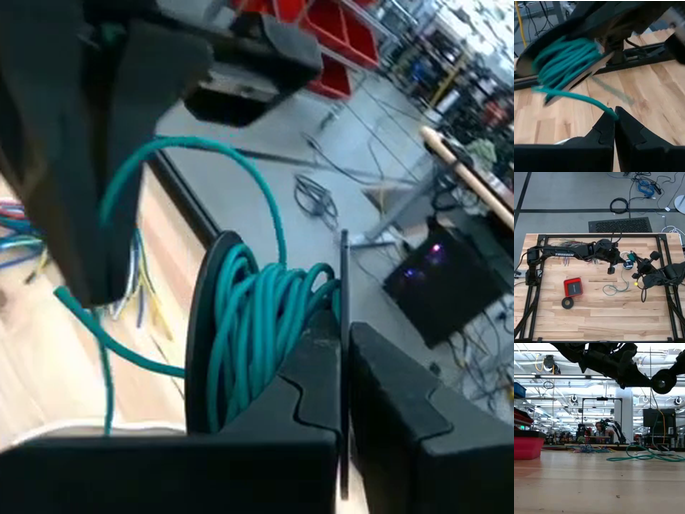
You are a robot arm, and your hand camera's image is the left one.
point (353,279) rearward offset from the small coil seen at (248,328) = 7.5 feet
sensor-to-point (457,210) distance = 8.0 feet
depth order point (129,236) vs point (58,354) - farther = Point (58,354)
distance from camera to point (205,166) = 7.5 feet
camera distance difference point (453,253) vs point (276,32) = 6.9 feet
